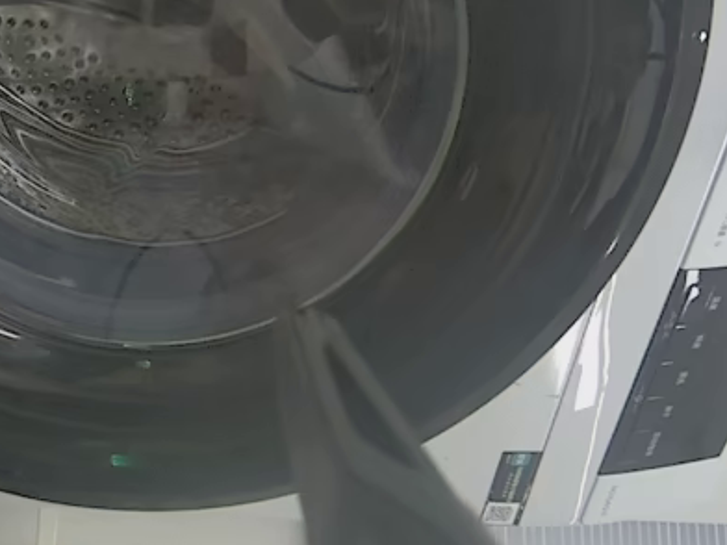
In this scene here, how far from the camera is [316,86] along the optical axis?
0.474m

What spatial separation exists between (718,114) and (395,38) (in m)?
0.167

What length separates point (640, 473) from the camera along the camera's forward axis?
2.131 ft

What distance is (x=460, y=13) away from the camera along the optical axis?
0.441 m

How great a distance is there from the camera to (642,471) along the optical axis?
648mm

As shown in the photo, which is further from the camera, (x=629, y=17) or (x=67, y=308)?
(x=67, y=308)

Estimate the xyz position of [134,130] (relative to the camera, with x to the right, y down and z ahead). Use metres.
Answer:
(-0.125, -0.079, 0.488)

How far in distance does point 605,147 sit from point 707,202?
11.0 centimetres

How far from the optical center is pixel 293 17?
1.501 ft

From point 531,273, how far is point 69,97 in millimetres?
256

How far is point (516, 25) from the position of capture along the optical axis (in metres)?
0.433

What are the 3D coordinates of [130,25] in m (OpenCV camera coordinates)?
(-0.119, -0.129, 0.458)

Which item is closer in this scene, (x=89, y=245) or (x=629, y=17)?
(x=629, y=17)

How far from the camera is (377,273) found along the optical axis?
0.496 m

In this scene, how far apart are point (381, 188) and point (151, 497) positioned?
0.221 meters

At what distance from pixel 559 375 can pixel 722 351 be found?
10.2 centimetres

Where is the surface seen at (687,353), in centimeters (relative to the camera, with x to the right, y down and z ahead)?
(18.4, 4.8, 59.6)

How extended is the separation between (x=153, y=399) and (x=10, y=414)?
0.083m

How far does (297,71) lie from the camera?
472mm

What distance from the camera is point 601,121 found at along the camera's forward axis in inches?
17.64
